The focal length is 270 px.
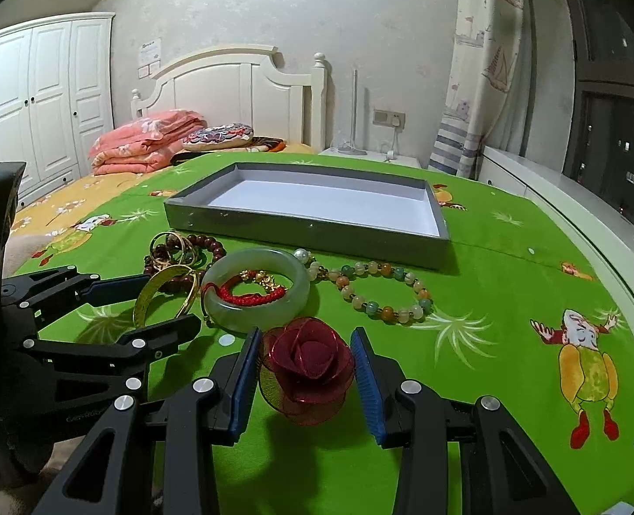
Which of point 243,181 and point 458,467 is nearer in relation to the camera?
point 458,467

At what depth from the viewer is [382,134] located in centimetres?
137.0

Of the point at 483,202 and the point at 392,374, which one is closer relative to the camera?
the point at 392,374

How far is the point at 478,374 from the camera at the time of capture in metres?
0.138

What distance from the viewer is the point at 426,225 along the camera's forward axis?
0.958 ft

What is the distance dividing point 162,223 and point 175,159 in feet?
3.902

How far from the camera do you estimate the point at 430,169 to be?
3.682 ft

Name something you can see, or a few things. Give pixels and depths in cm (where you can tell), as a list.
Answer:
- green cloth (501, 252): 25.9 cm
- pink quilt (146, 147): 117.1 cm
- gold bangle (164, 296)

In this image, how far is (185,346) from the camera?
0.153m

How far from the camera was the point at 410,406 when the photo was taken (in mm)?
65

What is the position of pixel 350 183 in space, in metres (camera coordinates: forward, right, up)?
(0.374, 0.047, 0.105)

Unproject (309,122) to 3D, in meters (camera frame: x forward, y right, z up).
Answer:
(1.421, -0.035, 0.779)

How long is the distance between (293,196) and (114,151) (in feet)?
5.174

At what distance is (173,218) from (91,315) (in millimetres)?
144

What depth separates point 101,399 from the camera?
0.230ft

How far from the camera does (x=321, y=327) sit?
0.349 feet

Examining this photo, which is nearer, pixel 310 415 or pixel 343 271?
pixel 310 415

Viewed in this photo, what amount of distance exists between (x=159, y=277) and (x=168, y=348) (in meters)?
0.071
